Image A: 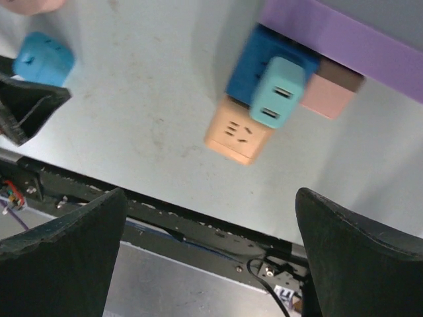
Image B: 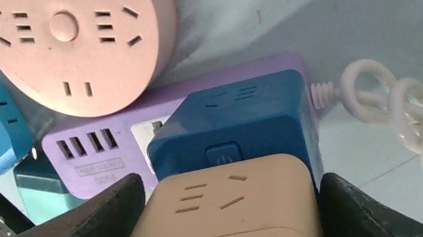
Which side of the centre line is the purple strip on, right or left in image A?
right
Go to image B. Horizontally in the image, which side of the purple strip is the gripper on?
right
